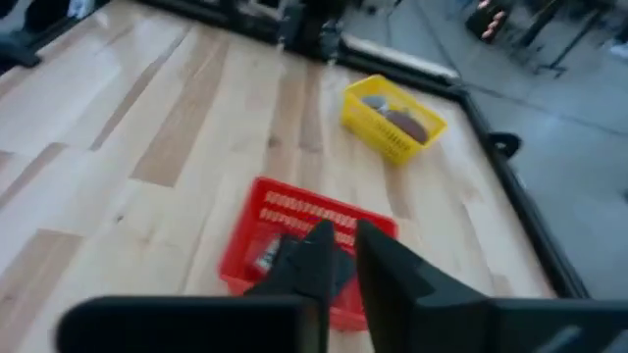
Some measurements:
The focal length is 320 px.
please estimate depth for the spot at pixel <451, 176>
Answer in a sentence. The estimated depth of the spot at pixel <451, 176> from the camera is 51.7 cm.
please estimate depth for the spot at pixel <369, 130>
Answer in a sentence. The estimated depth of the spot at pixel <369, 130> from the camera is 48.9 cm.
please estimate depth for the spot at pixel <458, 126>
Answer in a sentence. The estimated depth of the spot at pixel <458, 126> from the camera is 64.8 cm.
